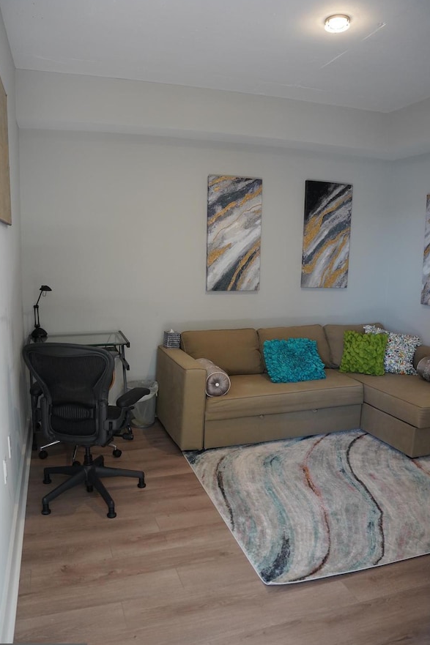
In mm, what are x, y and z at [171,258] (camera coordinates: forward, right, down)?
(4261, -382, -561)

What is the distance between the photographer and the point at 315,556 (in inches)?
95.9

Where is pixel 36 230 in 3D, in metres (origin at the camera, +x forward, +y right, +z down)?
(3.84, -1.42, -0.73)

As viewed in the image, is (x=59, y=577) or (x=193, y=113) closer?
(x=59, y=577)

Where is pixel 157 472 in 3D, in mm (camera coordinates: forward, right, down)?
(3313, -400, 1039)

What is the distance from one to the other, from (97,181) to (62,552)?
2.80 m

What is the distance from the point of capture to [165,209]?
165 inches

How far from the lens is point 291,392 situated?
383cm

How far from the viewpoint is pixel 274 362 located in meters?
4.08

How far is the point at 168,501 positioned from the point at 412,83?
338cm

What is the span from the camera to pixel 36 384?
2818mm

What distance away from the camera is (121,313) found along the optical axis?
4.17 metres

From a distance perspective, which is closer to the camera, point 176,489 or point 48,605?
point 48,605

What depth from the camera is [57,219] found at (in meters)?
3.89

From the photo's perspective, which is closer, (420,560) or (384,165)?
(420,560)

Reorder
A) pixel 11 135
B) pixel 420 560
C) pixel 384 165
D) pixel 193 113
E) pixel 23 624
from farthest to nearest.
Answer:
pixel 384 165 > pixel 193 113 > pixel 11 135 > pixel 420 560 > pixel 23 624

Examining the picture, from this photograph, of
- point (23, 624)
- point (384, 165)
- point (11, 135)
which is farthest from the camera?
point (384, 165)

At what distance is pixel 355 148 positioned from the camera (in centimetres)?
428

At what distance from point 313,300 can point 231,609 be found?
324cm

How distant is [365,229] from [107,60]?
9.65ft

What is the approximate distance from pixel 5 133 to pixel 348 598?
2.84 meters

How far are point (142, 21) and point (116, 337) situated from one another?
2265 mm

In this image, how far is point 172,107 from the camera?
367 centimetres
